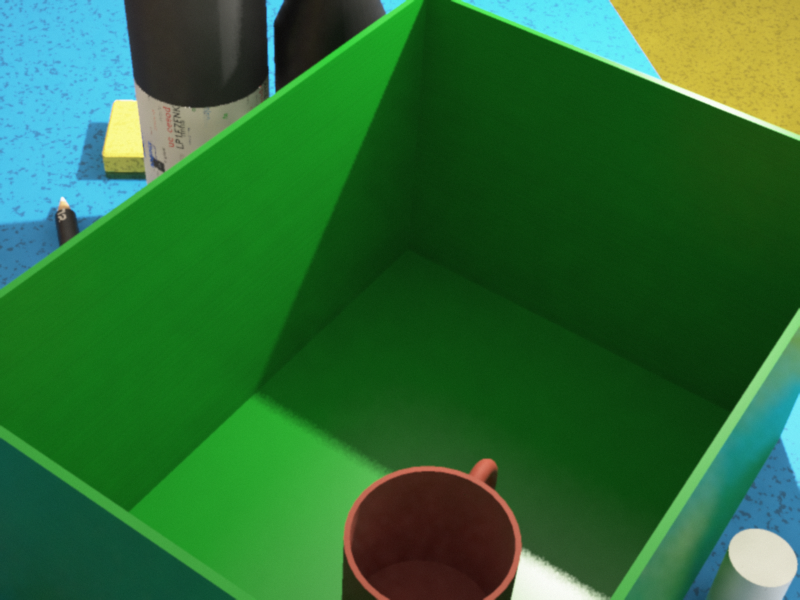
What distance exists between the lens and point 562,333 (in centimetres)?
83.2

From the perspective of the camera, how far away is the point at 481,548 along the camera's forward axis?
656mm

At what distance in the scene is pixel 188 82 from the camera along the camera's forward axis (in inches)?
28.73

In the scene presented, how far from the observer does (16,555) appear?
547mm

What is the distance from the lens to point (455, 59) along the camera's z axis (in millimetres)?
752

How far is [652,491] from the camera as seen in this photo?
73.8cm

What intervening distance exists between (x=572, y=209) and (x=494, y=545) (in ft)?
0.778

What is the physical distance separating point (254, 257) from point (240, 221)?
37 millimetres

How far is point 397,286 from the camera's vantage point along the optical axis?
2.811 ft

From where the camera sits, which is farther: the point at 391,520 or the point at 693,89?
the point at 693,89

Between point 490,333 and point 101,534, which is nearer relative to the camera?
point 101,534

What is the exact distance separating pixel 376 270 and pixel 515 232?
0.358 ft

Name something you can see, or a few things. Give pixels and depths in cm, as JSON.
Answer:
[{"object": "mug", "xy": [431, 537], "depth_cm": 67.2}]

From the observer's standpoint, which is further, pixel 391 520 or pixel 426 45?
pixel 426 45

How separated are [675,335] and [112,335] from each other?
14.52 inches

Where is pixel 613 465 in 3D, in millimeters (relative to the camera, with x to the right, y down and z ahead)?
(136, 105, 751)

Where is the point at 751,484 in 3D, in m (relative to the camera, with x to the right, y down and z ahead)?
(0.222, 0.116, 0.746)

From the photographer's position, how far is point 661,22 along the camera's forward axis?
2924 mm
